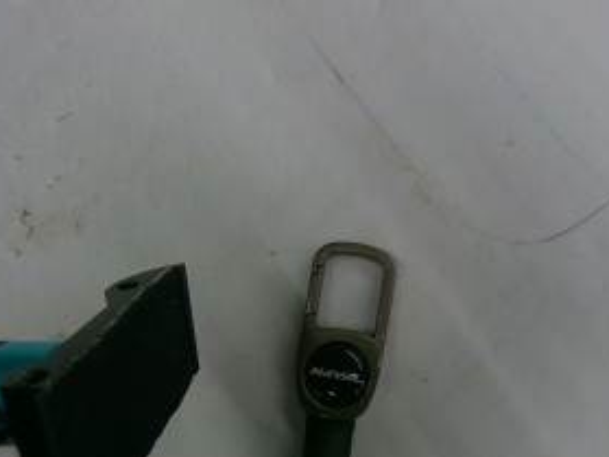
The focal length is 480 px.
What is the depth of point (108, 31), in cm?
12.5
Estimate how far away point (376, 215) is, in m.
0.12
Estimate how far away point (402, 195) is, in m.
0.12
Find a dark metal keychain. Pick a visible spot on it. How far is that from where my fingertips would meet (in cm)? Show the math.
Where the fingertips would meet: at (403, 289), depth ≈ 11.2 cm
Dark metal keychain: at (339, 353), depth ≈ 11.4 cm
Ahead = object depth - fingertip depth = 11.4 - 11.2 = 0.2 cm
Right of the fingertips ≈ -1.5 cm
Down from the fingertips ≈ 1.5 cm
Straight-line distance = sqrt(ahead^2 + right^2 + down^2) = sqrt(0.2^2 + (-1.5)^2 + 1.5^2) = 2.1 cm
